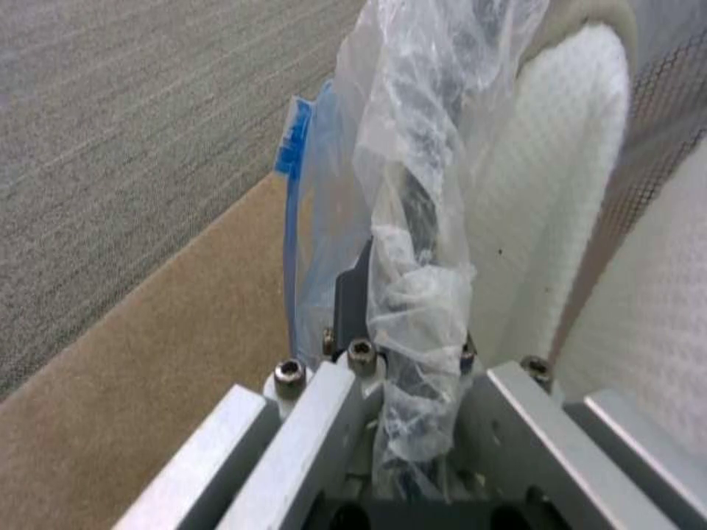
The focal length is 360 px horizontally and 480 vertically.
Please tell me the depth of point [257, 62] as seen from the camera. In millimetres, please. Tell me briefly. Roughly 792 mm.
delta depth point [182, 138] vs point [166, 447], in millimetres? Tell me briefly. Point [182, 138] is farther by 241 mm.
Could you figure out which of point [58, 112] and point [82, 434] is farther away? Tell me briefly. Point [58, 112], I'd say.
So how far away from us is point [142, 273] in this picture, in millimetres? Tell me briefly. Looks like 495 mm.
